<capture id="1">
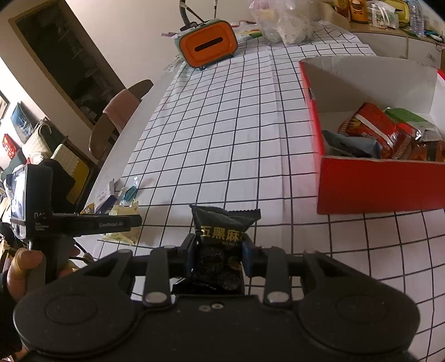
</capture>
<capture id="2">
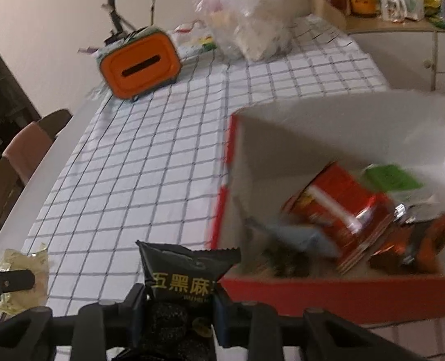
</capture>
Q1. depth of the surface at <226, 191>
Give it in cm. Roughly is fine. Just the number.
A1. 26

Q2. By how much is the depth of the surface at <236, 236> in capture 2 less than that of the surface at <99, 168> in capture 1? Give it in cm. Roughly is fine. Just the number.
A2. 170

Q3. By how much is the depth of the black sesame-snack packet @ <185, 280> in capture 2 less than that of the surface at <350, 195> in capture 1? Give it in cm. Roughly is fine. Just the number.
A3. 6

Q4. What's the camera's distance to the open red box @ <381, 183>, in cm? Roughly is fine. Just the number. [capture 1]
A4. 15

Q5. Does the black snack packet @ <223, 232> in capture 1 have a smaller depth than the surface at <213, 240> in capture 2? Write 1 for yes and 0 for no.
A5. 1

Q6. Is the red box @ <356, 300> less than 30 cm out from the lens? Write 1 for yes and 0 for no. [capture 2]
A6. 1

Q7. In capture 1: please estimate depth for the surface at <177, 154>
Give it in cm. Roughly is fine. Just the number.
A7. 40

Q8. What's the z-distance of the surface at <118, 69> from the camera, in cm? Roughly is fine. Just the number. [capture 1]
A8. 106

